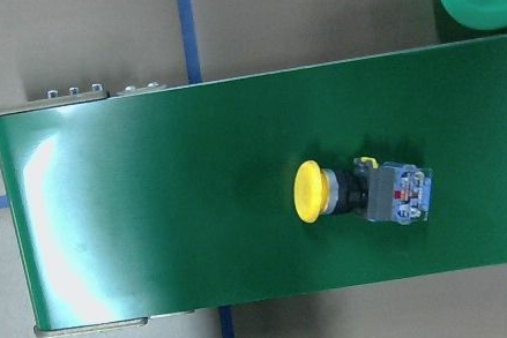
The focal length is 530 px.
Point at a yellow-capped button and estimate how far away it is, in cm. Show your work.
Position in the image: (312, 185)
Endpoints: (311, 160), (311, 222)
Apparent size = 222 - 160 = 62 px
True size: about 3.8 cm
Distance from the camera = focal length * true size / apparent size = 530 * 3.8 / 62 = 32.5 cm
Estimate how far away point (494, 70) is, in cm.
33.5
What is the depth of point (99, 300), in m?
0.366
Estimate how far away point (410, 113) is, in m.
0.340
